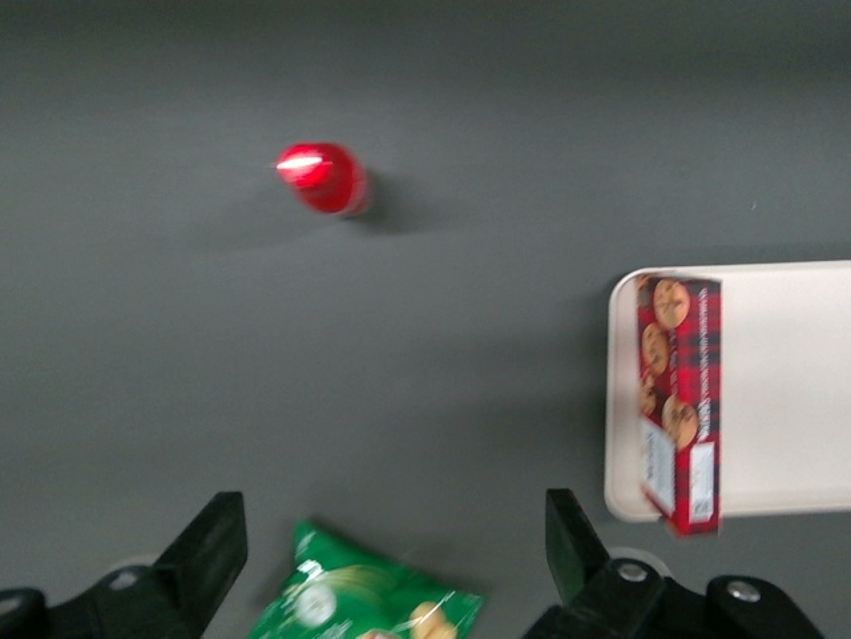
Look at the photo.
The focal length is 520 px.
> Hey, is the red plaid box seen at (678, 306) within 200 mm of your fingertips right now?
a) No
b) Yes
a)
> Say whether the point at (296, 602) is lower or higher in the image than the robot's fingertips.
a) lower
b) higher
a)
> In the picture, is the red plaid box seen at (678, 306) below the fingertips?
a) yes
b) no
b)
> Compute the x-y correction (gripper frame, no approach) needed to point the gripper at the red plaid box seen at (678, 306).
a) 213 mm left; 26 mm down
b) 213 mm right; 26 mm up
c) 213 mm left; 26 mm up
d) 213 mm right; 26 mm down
b)
